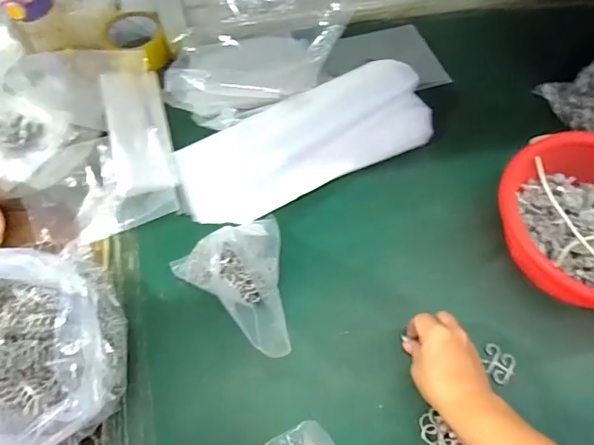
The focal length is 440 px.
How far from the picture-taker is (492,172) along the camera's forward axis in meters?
0.591

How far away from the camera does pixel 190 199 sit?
23.48 inches

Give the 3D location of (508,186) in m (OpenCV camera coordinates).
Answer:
(0.246, -0.042, 0.518)

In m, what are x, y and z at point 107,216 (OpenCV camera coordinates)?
(-0.251, -0.008, 0.589)

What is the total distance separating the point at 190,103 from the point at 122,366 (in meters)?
0.358

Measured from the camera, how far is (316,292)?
0.530 m

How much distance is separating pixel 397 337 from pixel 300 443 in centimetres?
17.0

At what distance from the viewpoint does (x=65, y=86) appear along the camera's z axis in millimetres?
661

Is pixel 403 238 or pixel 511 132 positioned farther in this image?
pixel 511 132

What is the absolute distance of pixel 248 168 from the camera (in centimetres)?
58.2

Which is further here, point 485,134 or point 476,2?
point 476,2

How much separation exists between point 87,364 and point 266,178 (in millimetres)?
299

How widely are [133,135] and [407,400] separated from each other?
1.636 ft

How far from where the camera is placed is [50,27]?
661 millimetres

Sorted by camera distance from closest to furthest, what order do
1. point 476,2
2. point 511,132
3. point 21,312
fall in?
point 21,312, point 511,132, point 476,2

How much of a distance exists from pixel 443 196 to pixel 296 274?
0.216m

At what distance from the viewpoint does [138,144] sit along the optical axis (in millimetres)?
628

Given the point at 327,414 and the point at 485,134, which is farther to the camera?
the point at 485,134

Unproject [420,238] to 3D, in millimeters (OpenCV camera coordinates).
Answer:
(152, 20, 546)

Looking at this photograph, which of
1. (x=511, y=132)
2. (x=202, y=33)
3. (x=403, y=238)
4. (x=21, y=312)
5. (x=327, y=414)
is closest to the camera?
(x=21, y=312)

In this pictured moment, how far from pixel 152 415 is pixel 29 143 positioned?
1.341 feet

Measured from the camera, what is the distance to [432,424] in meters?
0.460

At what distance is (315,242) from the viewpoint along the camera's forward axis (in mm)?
560
